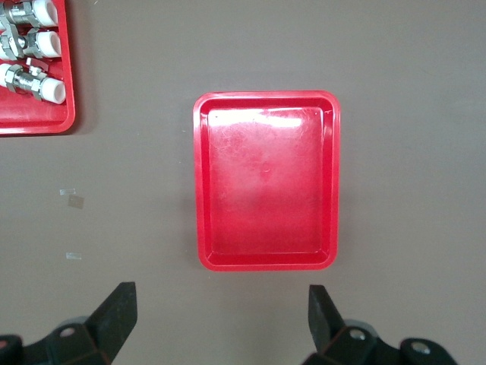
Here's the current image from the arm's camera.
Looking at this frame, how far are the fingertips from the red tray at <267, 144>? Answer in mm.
Approximately 421 mm.
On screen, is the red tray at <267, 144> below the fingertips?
No.
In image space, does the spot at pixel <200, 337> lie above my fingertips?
No.
